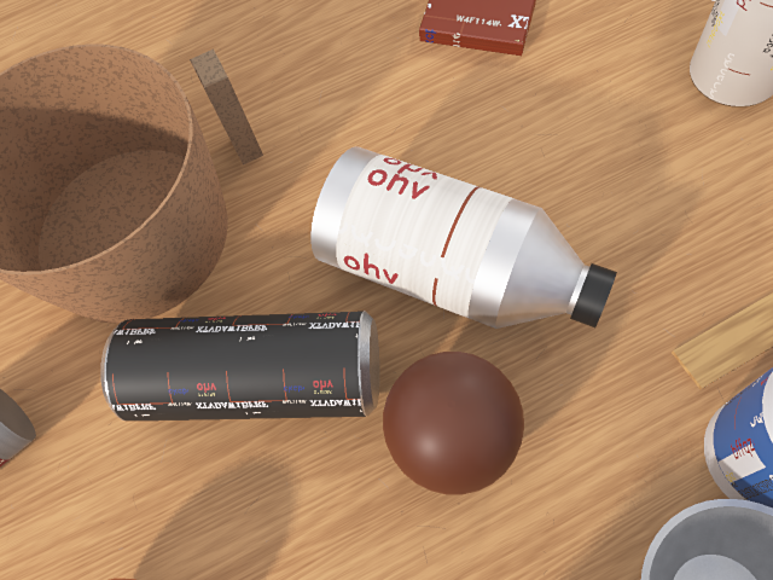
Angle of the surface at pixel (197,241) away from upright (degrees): 7°
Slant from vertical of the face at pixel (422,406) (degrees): 67°
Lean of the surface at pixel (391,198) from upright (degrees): 85°
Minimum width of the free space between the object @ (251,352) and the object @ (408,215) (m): 0.02 meters
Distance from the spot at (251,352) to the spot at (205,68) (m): 0.16 meters
